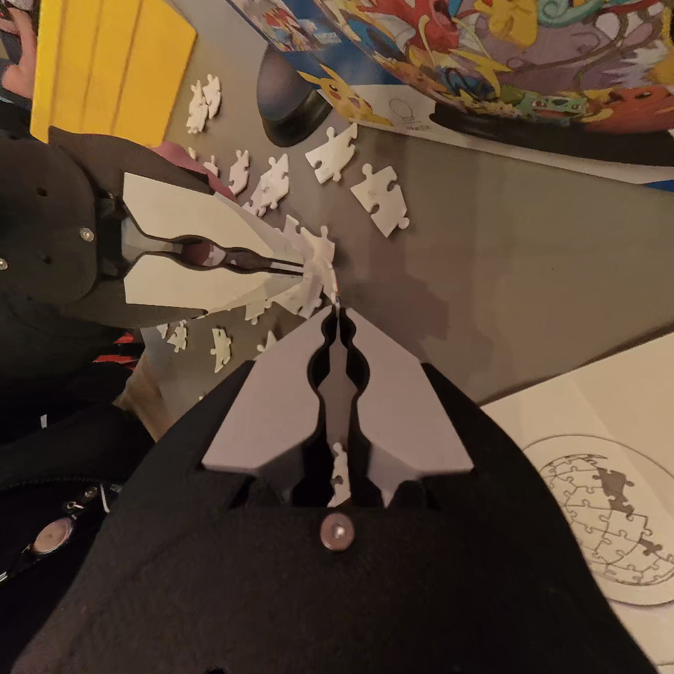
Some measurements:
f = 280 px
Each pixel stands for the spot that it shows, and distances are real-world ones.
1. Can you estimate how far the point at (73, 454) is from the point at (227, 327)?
0.239m
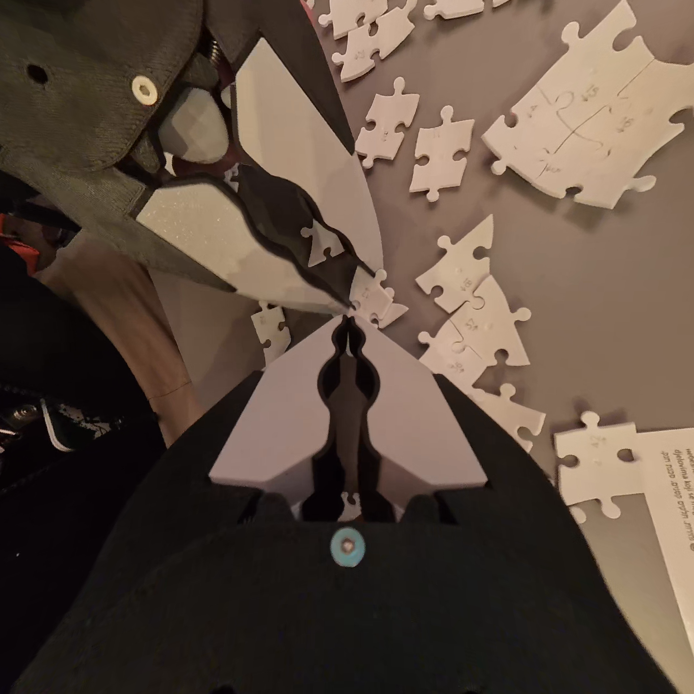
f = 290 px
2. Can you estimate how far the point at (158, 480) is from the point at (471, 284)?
0.133m
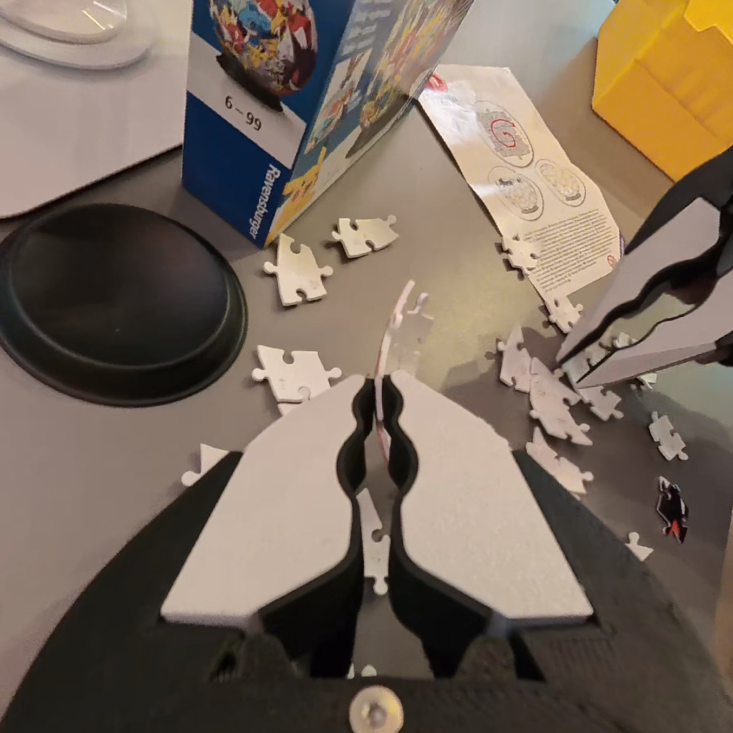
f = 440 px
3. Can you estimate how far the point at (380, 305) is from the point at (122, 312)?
0.123m
